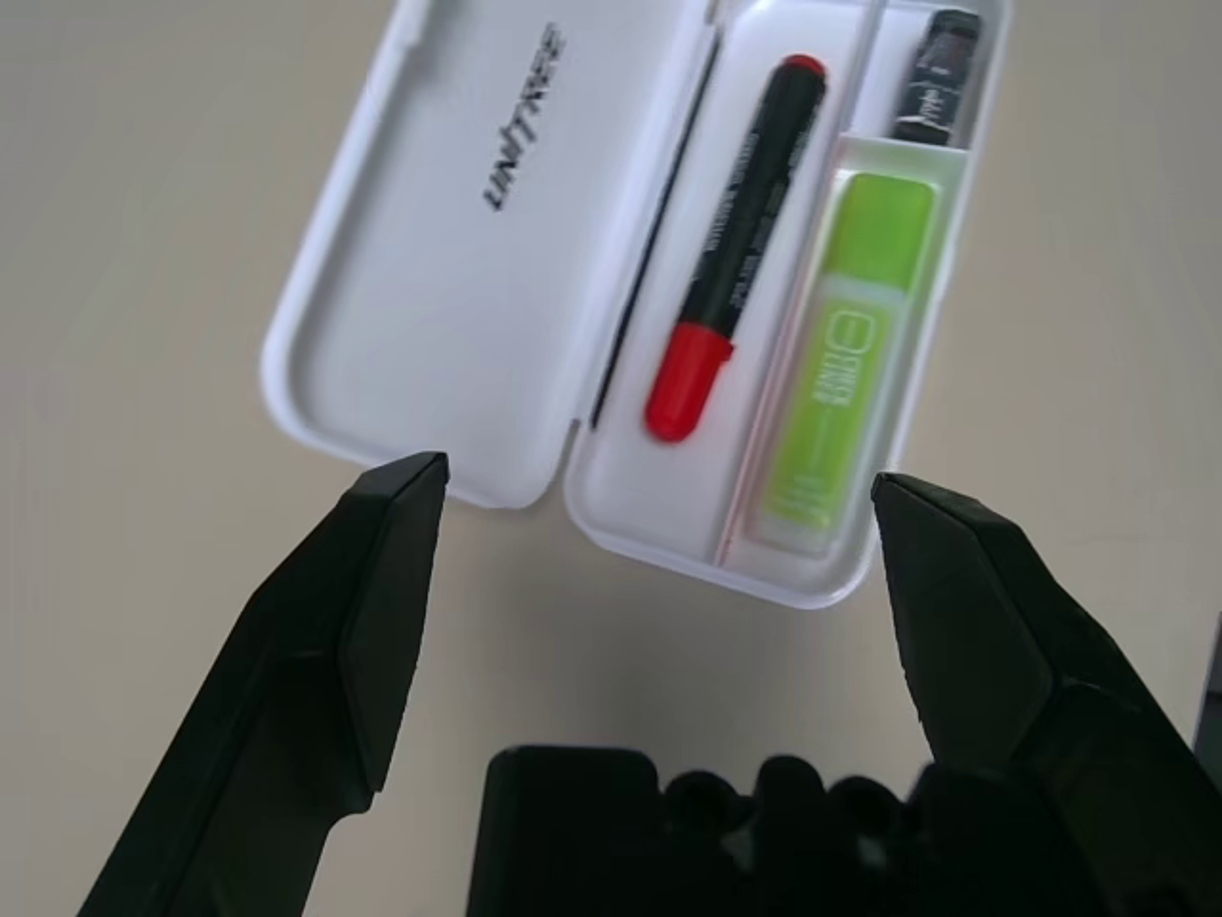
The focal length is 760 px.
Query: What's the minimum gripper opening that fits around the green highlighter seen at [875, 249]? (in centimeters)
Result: roughly 2 cm
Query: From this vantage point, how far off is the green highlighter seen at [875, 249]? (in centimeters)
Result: Roughly 21 cm from the viewpoint.
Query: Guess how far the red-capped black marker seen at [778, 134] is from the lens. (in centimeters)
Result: The camera is 22 cm from the red-capped black marker seen at [778, 134].
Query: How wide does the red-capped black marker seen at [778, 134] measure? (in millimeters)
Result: Best guess: 16 mm.
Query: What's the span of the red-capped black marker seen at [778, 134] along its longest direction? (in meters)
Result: 0.12 m or so.
